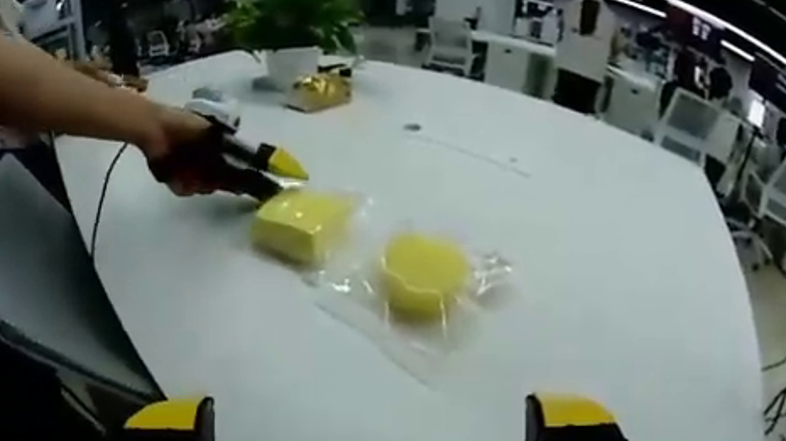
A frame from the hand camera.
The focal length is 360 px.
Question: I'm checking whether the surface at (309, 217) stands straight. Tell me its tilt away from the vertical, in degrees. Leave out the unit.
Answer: 89

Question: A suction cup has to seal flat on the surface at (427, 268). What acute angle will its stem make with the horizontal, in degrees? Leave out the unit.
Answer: 81

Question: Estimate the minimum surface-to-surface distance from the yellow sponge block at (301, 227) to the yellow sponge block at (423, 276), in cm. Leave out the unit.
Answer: 6.2

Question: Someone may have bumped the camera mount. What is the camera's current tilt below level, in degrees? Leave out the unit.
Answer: 35

